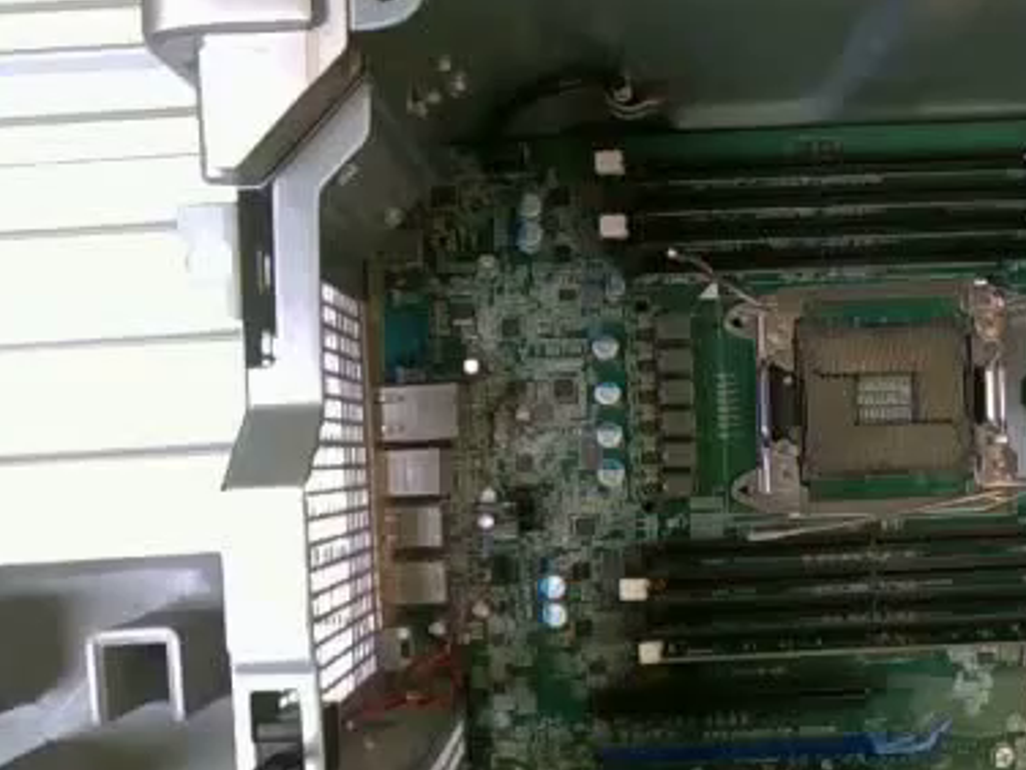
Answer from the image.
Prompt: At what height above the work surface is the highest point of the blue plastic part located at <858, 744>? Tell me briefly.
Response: Its top is 21 millimeters up.

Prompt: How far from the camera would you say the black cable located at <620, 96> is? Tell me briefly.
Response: It's 325 millimeters away.

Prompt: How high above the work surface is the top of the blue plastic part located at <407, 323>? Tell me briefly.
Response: It reaches 28 millimeters.

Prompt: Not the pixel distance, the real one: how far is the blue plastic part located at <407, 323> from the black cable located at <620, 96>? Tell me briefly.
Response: Just about 100 millimeters.

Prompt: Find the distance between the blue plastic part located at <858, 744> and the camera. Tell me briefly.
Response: The blue plastic part located at <858, 744> sits about 352 millimeters away.

